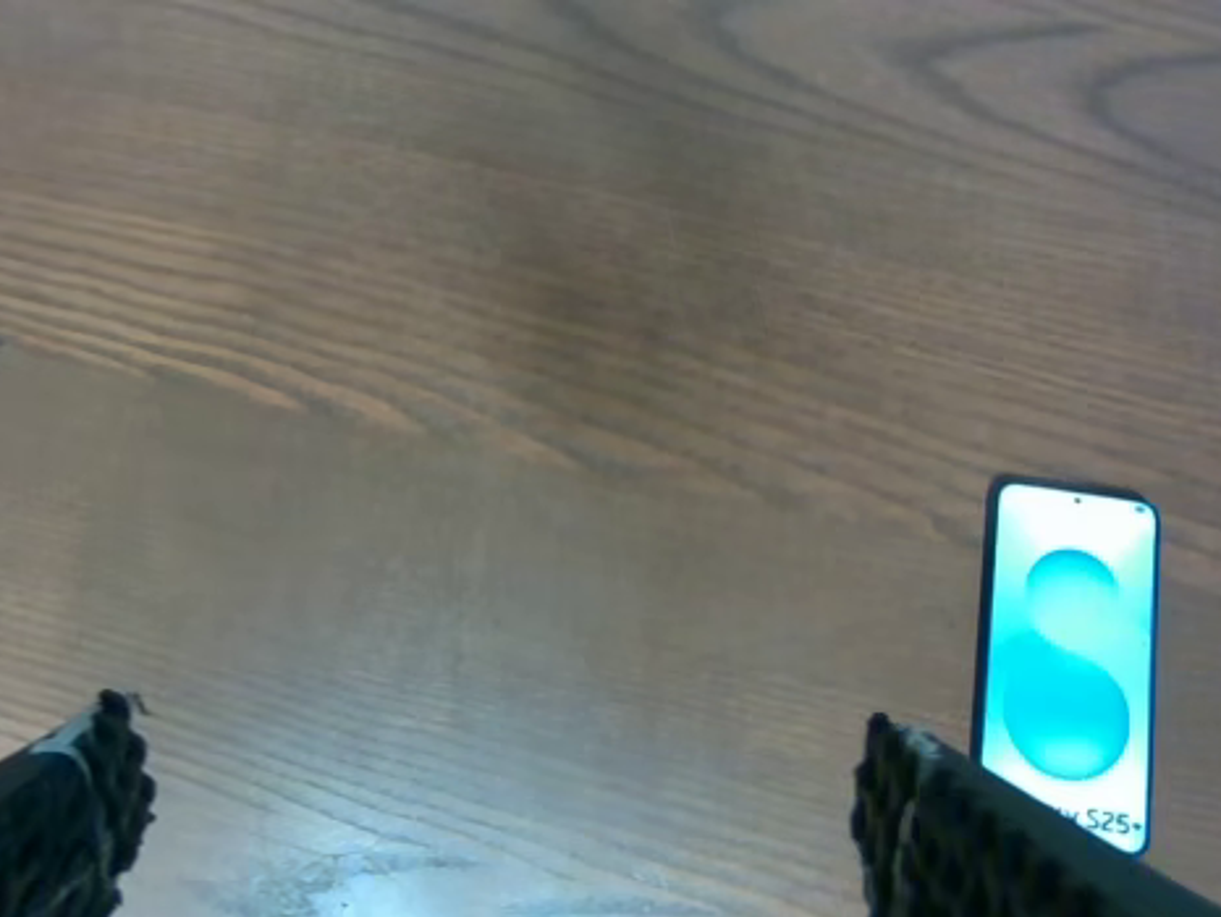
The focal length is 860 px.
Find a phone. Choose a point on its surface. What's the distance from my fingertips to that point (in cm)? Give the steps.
Where the fingertips would meet: pixel (499, 773), depth ≈ 9.5 cm
Phone: pixel (1067, 603), depth ≈ 38.0 cm
Forward = object depth − fingertip depth = 38.0 − 9.5 = 28.5 cm
Right of the fingertips ≈ 25.3 cm
Down from the fingertips ≈ 2.6 cm
Distance = √(forward² + right² + down²) = √(28.5² + 25.3² + 2.6²) = 38.2 cm
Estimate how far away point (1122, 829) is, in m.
0.36
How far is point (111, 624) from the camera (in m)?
0.39
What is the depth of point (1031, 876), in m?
0.07
